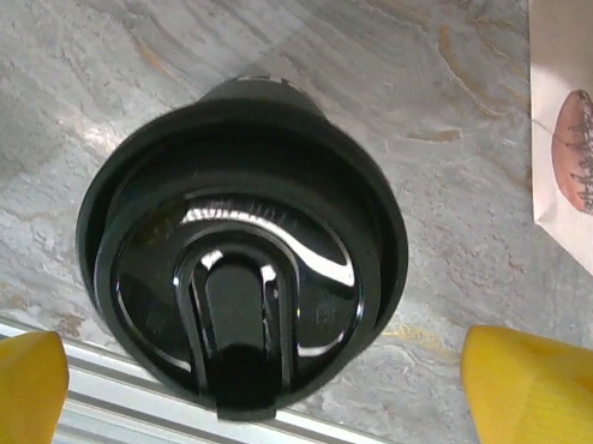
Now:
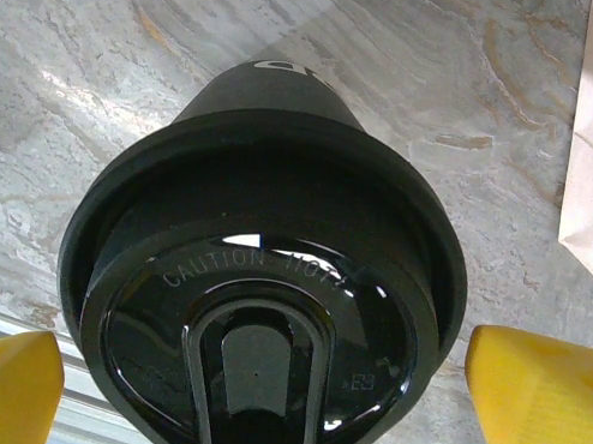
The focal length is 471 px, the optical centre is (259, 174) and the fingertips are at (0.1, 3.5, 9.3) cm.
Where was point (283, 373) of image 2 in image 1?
[258, 308]
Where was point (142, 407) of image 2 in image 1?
[150, 351]
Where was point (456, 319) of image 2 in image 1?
[402, 264]
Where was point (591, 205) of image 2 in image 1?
[551, 182]
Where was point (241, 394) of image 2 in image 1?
[225, 323]
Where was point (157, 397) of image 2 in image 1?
[161, 341]
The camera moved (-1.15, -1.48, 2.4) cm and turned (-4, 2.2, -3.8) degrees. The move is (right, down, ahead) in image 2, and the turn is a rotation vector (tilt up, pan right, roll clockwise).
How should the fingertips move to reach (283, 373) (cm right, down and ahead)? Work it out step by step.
In image 1: (258, 308)
Lens distortion: small
Corrected for the turn = (258, 308) rotated by (4, -2.2, 3.8) degrees = (232, 272)
Disparity in y = 272 − 373 = -101 px
Pixels from centre = 272 − 174 = 98 px
Depth = (focal length × move down − pixels from centre × move ahead) / disparity = (471 × (-1.48) − 98 × 2.4) / (-101) = (-697.08 − 235.2) / (-101) = -932.28 / (-101) = 9.2 cm
Right of the camera = (x − centre x) × depth / focal length = (283 − 259) × 9.2 / 471 = 0.5 cm
Down from the camera = (y − centre y) × depth / focal length = (373 − 174) × 9.2 / 471 = 3.9 cm
From the fingertips = (right, down, depth) − fingertips = (0.5, 3.9, 9.2) − (0.1, 3.5, 9.3) = (0.4, 0.4, -0.1) cm
Is that point where the fingertips would close? yes
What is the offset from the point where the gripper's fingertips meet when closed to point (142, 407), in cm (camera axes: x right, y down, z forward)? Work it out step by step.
In image 1: (150, 351)
Lens distortion: small
Corrected for the turn = (150, 351) rotated by (4, -2.2, 3.8) degrees = (123, 308)
Disparity in y = 308 − 407 = -99 px
Pixels from centre = 308 − 174 = 134 px
Depth = (focal length × move down − pixels from centre × move ahead) / disparity = (471 × (-1.48) − 134 × 2.4) / (-99) = (-697.08 − 321.6) / (-99) = -1018.68 / (-99) = 10.3 cm
Right of the camera = (x − centre x) × depth / focal length = (142 − 259) × 10.3 / 471 = -2.6 cm
Down from the camera = (y − centre y) × depth / focal length = (407 − 174) × 10.3 / 471 = 5.1 cm
From the fingertips = (right, down, depth) − fingertips = (-2.6, 5.1, 10.3) − (0.1, 3.5, 9.3) = (-2.7, 1.6, 1.0) cm
Is that point where the fingertips would close? no
